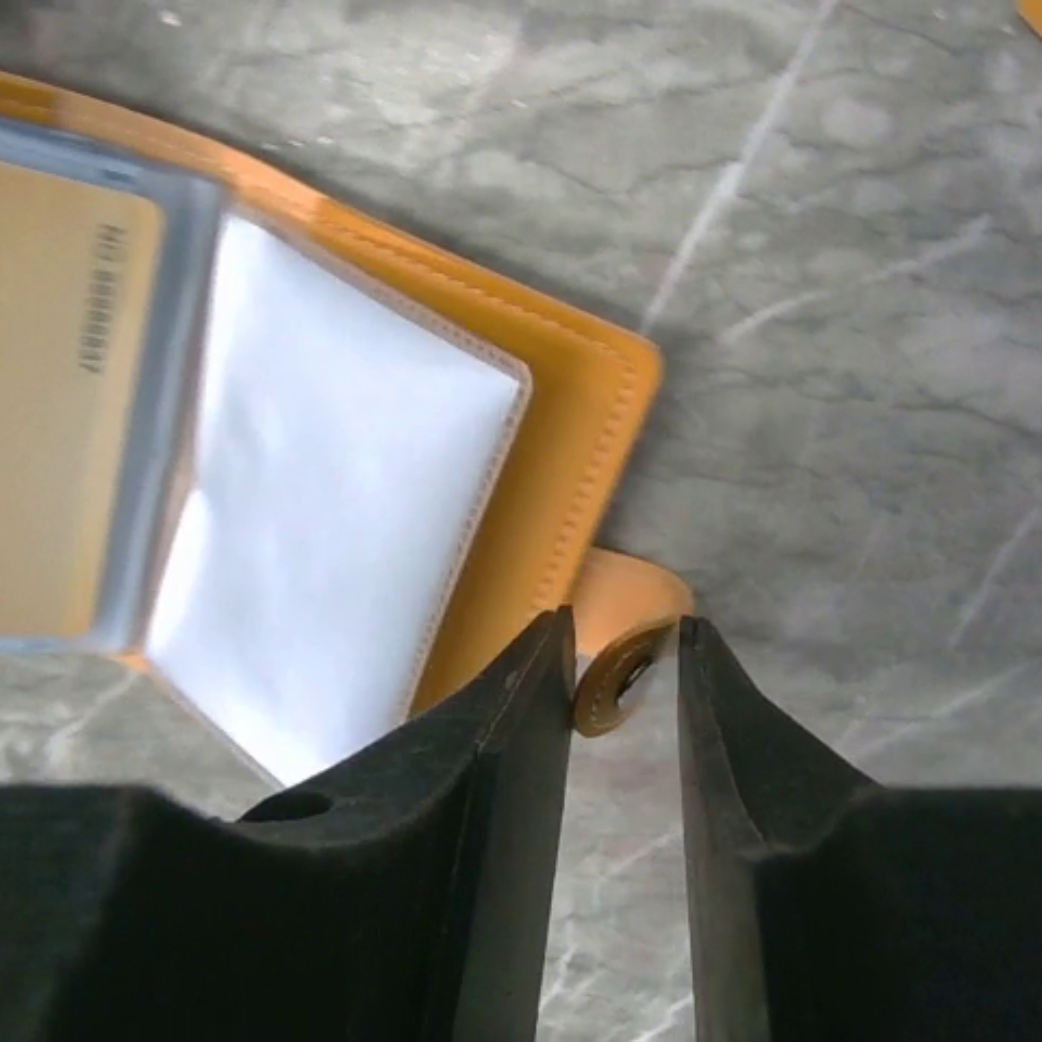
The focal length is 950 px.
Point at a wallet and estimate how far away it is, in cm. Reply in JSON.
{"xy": [489, 385], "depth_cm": 13.1}
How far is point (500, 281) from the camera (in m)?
0.156
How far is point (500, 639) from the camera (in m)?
0.174
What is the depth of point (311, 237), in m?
0.152
